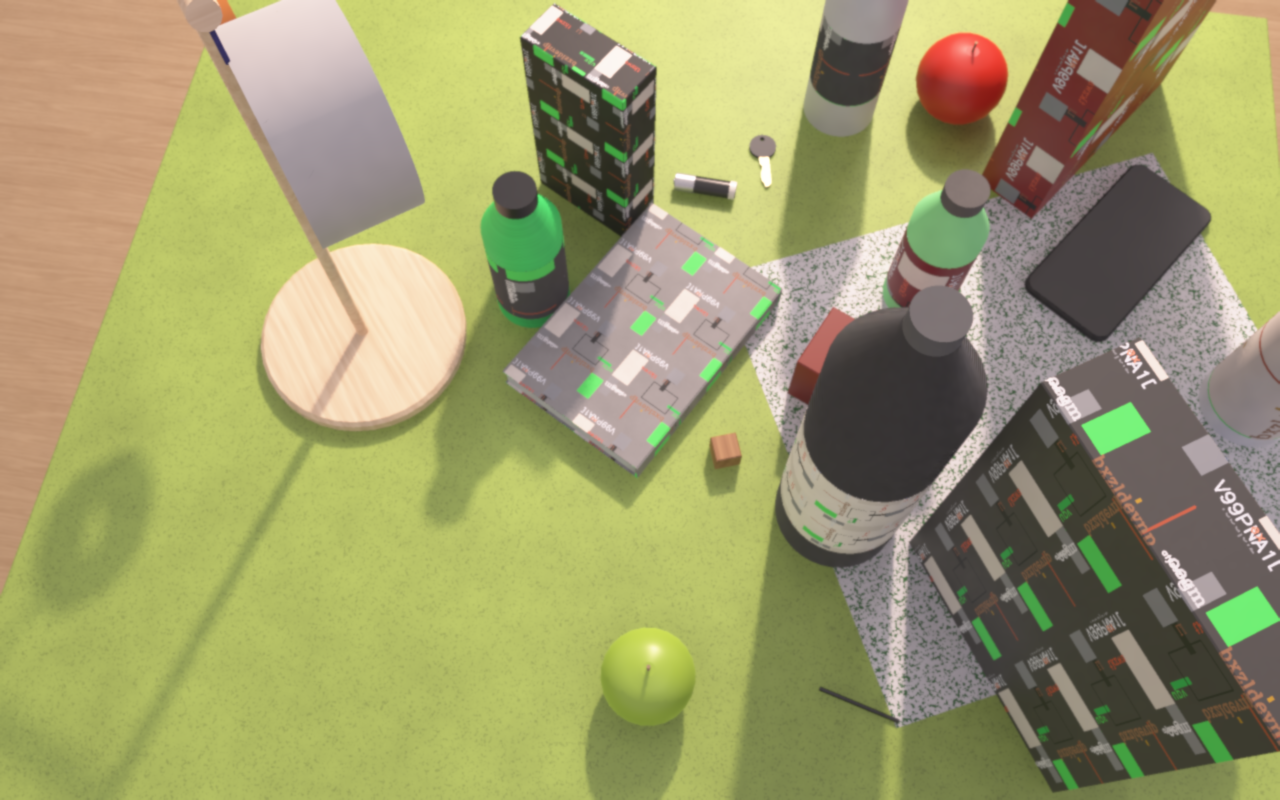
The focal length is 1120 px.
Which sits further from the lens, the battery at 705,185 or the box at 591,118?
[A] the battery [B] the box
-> A
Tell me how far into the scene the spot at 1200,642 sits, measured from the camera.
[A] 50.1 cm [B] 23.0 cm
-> A
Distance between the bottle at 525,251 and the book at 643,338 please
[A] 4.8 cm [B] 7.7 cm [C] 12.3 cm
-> C
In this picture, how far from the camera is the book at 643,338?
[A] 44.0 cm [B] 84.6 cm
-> B
